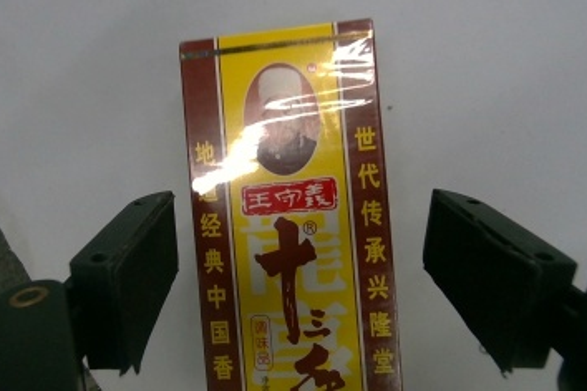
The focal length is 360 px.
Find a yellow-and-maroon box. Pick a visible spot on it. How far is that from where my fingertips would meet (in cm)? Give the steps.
Where the fingertips would meet: at (294, 216), depth ≈ 11.4 cm
Yellow-and-maroon box: at (291, 226), depth ≈ 10.5 cm
Ahead = object depth − fingertip depth = 10.5 − 11.4 = -0.9 cm
Right of the fingertips ≈ -0.2 cm
Down from the fingertips ≈ 0.2 cm
Total distance = √(ahead² + right² + down²) = √((-0.9)² + (-0.2)² + 0.2²) = 0.9 cm
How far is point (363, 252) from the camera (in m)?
0.103
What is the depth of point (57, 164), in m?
0.139
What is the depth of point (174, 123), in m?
0.134
